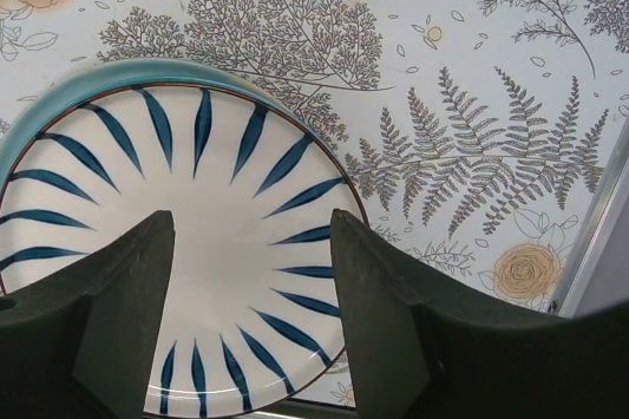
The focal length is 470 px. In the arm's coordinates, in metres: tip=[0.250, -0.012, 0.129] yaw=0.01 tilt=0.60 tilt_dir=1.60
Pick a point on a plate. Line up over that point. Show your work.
Plate: at (203, 149)
Spot straight below the gripper: (256, 151)
Error right in the image ≈ -0.027 m
Error up in the image ≈ 0.000 m
Image right, in the arm's axes = (cos(yaw), sin(yaw)) = (cos(0.01), sin(0.01)) = (1.000, 0.010)
Image up, in the arm's axes = (-sin(yaw), cos(yaw)) = (-0.010, 1.000)
Move = error right · image right + error up · image up = -0.027 · (1.000, 0.010) + 0.000 · (-0.010, 1.000) = (-0.027, 0.000) m
Target = tip + move = (0.250, -0.012) + (-0.027, 0.000) = (0.223, -0.012) m
Length of the move = √((-0.027)² + 0.000²) = 0.027 m
Already lined up (within 0.02 m)? 0.027 ≥ 0.02, so no
